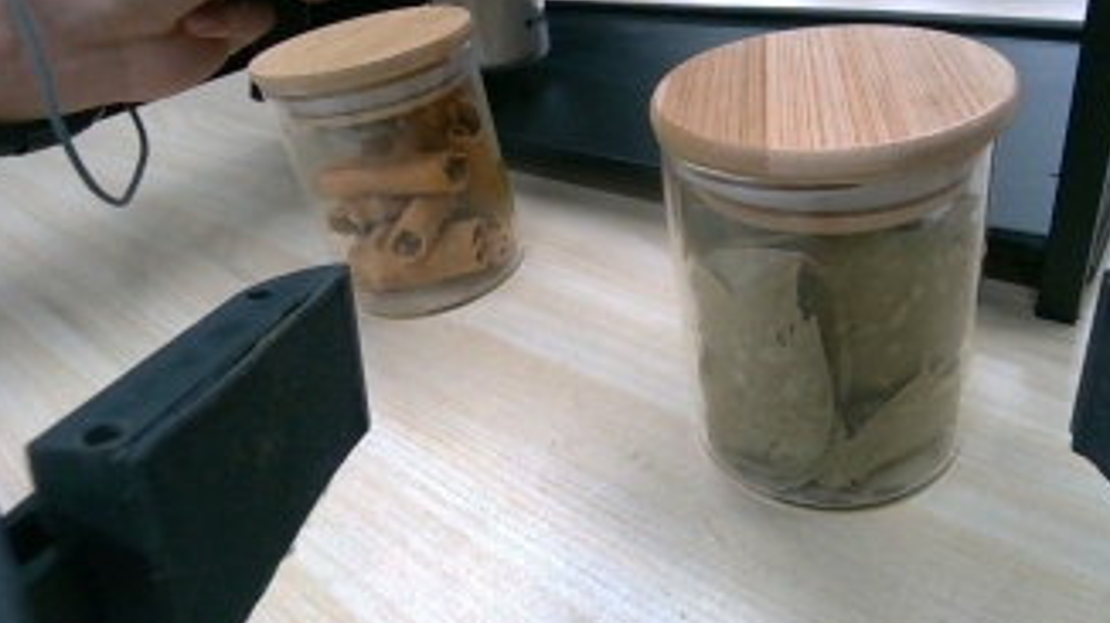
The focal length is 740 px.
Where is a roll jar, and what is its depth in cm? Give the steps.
Pixel: (393, 165)
Edges: (355, 22), (428, 316)
Span in the image = √((428 − 355)² + (316 − 22)²) = 303 px
Physical span ≈ 9.6 cm
Depth = focal length × physical span / span in the image = 740 × 9.6 / 303 = 23.4 cm
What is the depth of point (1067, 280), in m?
0.215
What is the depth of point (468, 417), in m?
0.206
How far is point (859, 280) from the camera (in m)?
0.134
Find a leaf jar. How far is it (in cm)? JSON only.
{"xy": [835, 267], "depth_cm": 13.3}
